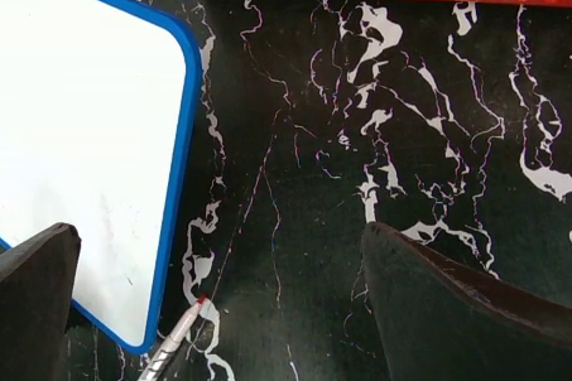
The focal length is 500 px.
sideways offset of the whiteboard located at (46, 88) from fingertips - left by 0.10m
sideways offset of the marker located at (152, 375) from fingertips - left by 0.05m
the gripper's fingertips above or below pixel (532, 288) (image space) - above
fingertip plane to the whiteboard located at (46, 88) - 0.13m
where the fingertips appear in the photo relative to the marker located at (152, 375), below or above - above
